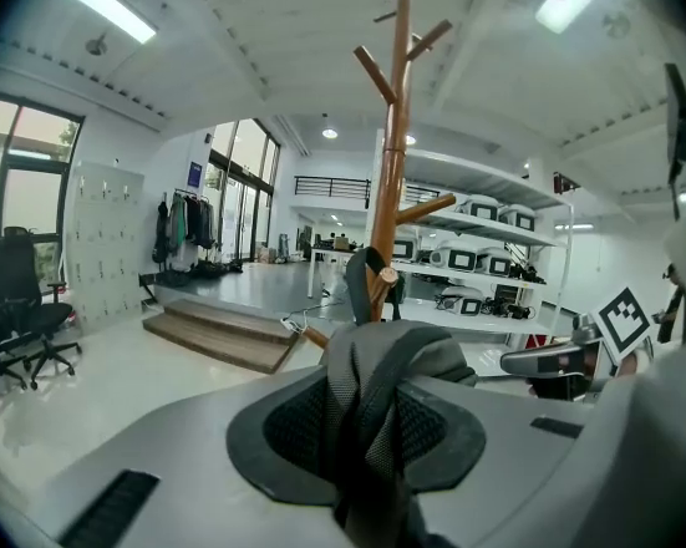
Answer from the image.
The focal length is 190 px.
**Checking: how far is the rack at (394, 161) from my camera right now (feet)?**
0.7 ft.

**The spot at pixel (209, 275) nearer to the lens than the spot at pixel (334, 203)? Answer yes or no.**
Yes.

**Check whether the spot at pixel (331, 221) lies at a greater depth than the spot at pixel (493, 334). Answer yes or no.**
Yes.

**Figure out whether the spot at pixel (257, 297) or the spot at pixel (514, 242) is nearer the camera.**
The spot at pixel (514, 242).

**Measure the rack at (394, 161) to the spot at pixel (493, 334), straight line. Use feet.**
8.5 ft.

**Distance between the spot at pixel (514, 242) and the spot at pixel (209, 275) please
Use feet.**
15.2 ft.

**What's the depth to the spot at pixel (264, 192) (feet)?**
18.6 ft.

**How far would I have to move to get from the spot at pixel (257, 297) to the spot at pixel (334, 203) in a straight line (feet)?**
18.0 ft.

